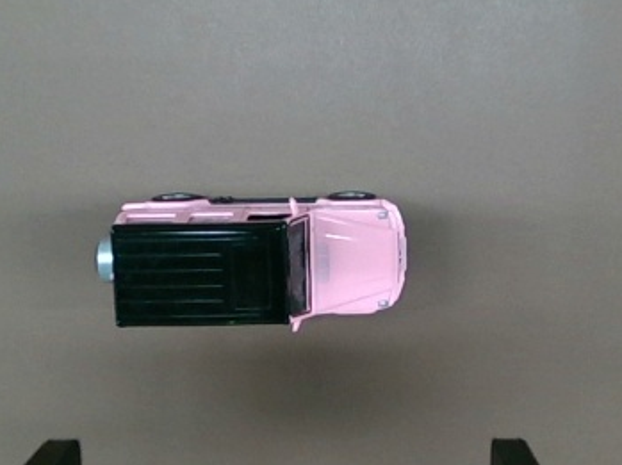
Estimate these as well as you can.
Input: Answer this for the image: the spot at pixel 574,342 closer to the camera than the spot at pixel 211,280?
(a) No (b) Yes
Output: a
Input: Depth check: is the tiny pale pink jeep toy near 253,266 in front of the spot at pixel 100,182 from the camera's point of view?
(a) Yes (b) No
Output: a
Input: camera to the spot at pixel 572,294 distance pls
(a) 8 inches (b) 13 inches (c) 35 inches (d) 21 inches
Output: b
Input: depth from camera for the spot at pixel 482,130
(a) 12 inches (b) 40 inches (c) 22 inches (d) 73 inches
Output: a
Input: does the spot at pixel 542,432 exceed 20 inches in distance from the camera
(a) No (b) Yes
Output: a
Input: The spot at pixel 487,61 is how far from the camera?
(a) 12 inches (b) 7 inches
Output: a
